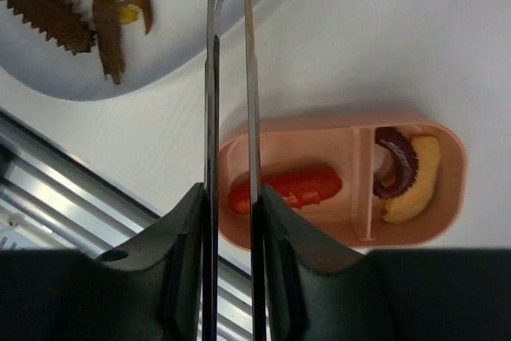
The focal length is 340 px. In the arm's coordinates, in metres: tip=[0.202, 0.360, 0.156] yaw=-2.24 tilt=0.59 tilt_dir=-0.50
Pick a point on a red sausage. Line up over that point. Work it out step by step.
Red sausage: at (289, 187)
Spot straight below the gripper: (251, 128)
Gap right in the image ≈ 0.031 m
Gap up in the image ≈ -0.044 m
Image right, in the arm's axes = (cos(yaw), sin(yaw)) = (cos(-2.24), sin(-2.24)) = (-0.620, -0.784)
Image up, in the arm's axes = (-sin(yaw), cos(yaw)) = (0.784, -0.620)
Move = gap right * image right + gap up * image up = 0.031 * (-0.620, -0.784) + (-0.044) * (0.784, -0.620) = (-0.054, 0.003) m
Goal = tip + move = (0.202, 0.360) + (-0.054, 0.003) = (0.148, 0.363) m
Distance to move = sqrt((-0.054)^2 + 0.003^2) = 0.054 m
Lined up before the move (within 0.02 m)? 0.054 >= 0.02, so no
